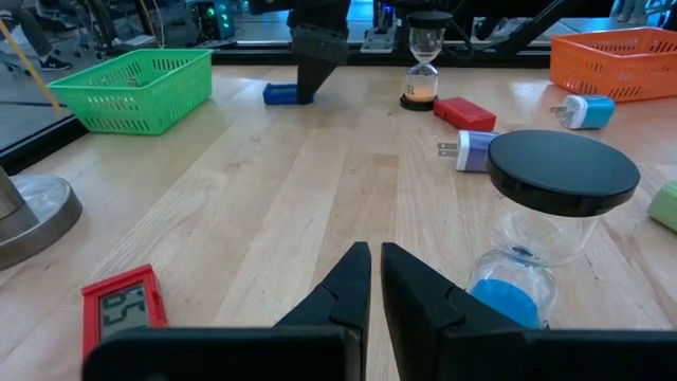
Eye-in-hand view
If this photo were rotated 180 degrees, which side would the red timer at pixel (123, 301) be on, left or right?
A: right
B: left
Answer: A: right
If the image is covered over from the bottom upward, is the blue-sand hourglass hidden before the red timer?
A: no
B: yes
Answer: A: no
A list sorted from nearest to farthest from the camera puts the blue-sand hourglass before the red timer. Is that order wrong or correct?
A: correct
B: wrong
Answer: A: correct
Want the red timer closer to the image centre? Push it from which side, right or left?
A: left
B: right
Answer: A: left
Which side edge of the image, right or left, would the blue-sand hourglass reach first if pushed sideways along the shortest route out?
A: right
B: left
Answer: A: right
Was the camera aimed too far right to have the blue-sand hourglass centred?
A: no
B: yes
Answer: A: no
